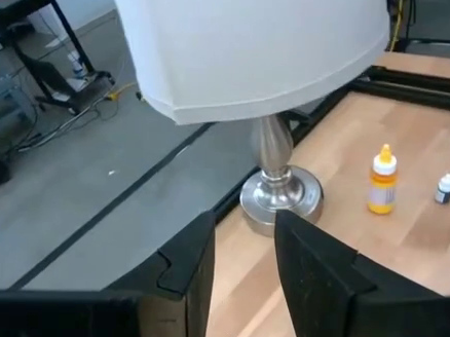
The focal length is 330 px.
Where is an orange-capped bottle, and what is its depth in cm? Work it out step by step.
Pixel: (382, 179)
Edges: (370, 178), (396, 180)
Apparent span = √((396 − 370)² + (180 − 178)²) = 26 px
Actual span ≈ 3.2 cm
Depth = focal length × actual span ÷ apparent span = 330 × 3.2 ÷ 26 = 40.6 cm
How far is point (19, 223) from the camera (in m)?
2.036
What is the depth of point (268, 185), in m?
0.490
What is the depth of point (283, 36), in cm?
23.7
